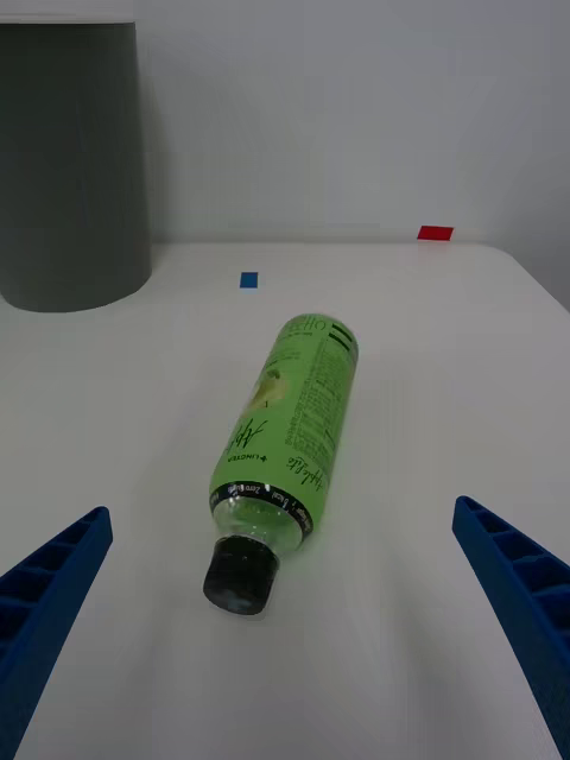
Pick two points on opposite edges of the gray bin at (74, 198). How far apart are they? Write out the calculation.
Real size ≈ 22.9 cm
Edges: (75, 24), (75, 309)
Apparent size = 309 - 24 = 285 px
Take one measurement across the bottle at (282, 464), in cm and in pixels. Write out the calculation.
Real size ≈ 5.8 cm
Edges: (224, 451), (330, 475)
Apparent size = sqrt((330 - 224)^2 + (475 - 451)^2) = 109 px
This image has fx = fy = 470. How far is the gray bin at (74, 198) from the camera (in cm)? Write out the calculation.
Depth = focal length * real size / apparent size = 470 * 22.9 / 285 = 37.8 cm
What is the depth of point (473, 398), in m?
0.369
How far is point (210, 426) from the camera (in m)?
0.337
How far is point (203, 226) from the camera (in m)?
0.586
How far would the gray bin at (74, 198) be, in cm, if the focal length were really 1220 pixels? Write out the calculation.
Depth = focal length * real size / apparent size = 1220 * 22.9 / 285 = 98.0 cm
